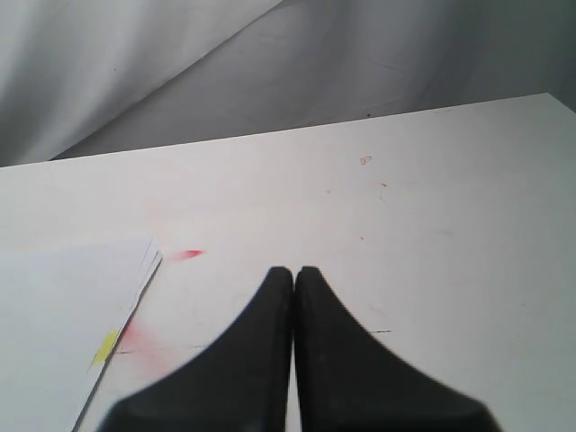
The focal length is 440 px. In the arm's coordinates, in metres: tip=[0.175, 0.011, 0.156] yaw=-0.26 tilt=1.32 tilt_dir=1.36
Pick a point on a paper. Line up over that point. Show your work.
Paper: at (62, 307)
Where the gripper would land: below the picture
Gap right in the picture ~ -0.241 m
Gap up in the picture ~ 0.201 m
Picture right, in the arm's axes = (cos(yaw), sin(yaw)) = (cos(-0.26), sin(-0.26)) = (0.966, -0.257)
Picture up, in the arm's axes = (-sin(yaw), cos(yaw)) = (0.257, 0.966)
Move = gap right * picture right + gap up * picture up = -0.241 * (0.966, -0.257) + 0.201 * (0.257, 0.966) = (-0.181, 0.256) m
Goal = tip + move = (0.175, 0.011) + (-0.181, 0.256) = (-0.006, 0.267) m
Distance to move = sqrt((-0.181)**2 + 0.256**2) = 0.314 m
Already lined up (within 0.02 m)? 0.314 >= 0.02, so no
